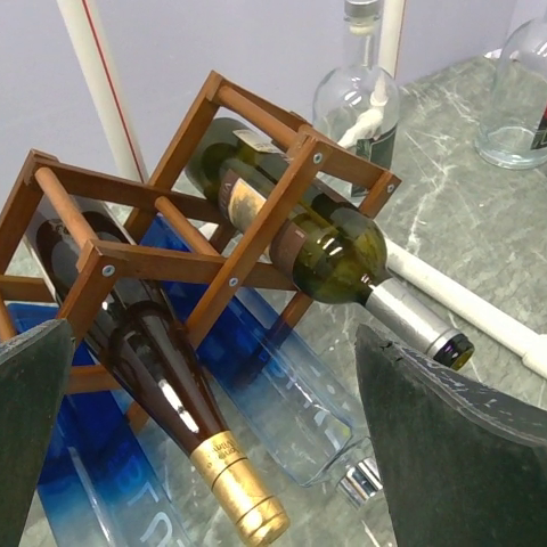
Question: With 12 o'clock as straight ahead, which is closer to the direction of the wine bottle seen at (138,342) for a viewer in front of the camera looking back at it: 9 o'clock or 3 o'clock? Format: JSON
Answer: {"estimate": "3 o'clock"}

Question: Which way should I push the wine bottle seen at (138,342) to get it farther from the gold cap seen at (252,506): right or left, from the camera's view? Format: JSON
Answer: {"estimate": "left"}

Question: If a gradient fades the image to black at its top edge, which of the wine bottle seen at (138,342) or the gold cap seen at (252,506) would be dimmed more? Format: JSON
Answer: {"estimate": "the wine bottle"}

